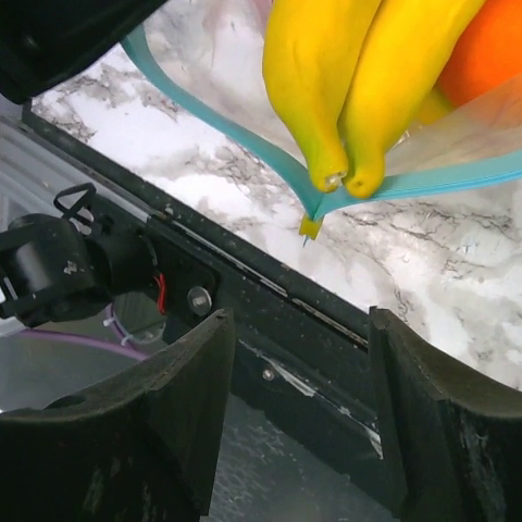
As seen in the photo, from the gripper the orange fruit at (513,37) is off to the right.
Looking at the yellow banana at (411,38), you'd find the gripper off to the left in this shot.
